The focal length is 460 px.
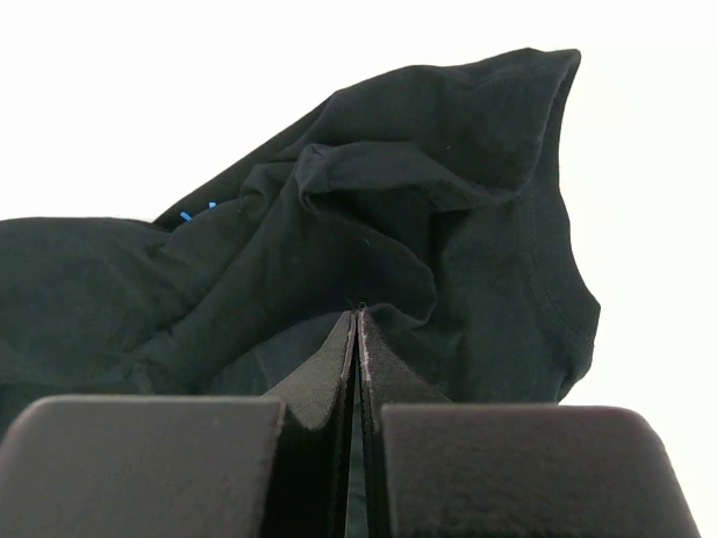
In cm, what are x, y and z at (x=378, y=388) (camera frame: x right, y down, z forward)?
(0.4, 2.3, 8.7)

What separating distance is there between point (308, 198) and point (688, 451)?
0.25 metres

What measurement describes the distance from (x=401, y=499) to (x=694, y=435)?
28.8cm

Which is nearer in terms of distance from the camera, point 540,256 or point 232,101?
point 540,256

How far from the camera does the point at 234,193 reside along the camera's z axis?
0.25 metres

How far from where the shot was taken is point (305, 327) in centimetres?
25.4

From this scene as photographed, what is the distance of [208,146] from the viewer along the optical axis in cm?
26.2

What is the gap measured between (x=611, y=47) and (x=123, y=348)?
0.32 meters

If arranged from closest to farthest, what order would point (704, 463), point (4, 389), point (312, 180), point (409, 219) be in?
1. point (312, 180)
2. point (409, 219)
3. point (704, 463)
4. point (4, 389)

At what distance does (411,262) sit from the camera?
8.63 inches

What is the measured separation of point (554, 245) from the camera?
0.23 metres

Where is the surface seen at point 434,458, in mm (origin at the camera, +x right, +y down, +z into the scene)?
(5, 13, 31)

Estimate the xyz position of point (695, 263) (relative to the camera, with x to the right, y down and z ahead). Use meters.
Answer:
(0.171, -0.003, 0.227)

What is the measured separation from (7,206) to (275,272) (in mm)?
193

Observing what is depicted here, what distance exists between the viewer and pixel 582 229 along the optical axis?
0.23 metres

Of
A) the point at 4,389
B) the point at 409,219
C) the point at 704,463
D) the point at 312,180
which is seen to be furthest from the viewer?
the point at 4,389

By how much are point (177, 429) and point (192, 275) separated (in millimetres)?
238

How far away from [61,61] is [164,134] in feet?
0.25

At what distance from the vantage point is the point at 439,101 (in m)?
0.21

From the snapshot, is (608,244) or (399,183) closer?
(399,183)

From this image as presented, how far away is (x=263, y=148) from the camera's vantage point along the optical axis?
0.815 feet

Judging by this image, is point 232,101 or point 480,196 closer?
point 480,196

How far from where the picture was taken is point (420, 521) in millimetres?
29
